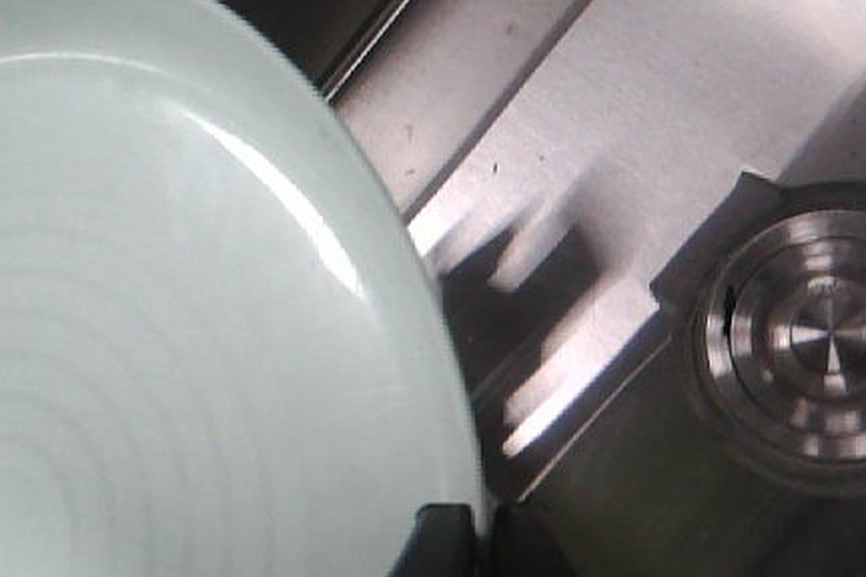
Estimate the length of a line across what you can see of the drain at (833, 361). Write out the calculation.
True size ≈ 11.5 cm
Edge pixels: (833, 211), (833, 465)
Size in the image = 465 - 211 = 254 px
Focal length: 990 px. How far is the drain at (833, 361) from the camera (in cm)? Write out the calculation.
Depth = focal length * true size / size in the image = 990 * 11.5 / 254 = 44.8 cm
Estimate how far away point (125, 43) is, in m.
0.166
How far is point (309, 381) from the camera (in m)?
0.161
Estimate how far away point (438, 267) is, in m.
0.506
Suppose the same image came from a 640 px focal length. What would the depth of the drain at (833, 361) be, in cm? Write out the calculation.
Depth = focal length * true size / size in the image = 640 * 11.5 / 254 = 29.0 cm
